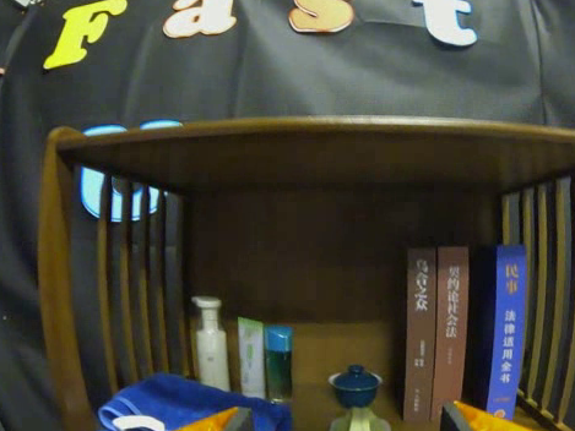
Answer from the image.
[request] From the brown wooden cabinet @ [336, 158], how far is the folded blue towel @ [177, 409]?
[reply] 35.3 cm.
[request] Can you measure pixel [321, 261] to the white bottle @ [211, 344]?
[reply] 23.0 cm.
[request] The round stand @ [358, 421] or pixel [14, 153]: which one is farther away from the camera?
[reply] Pixel [14, 153].
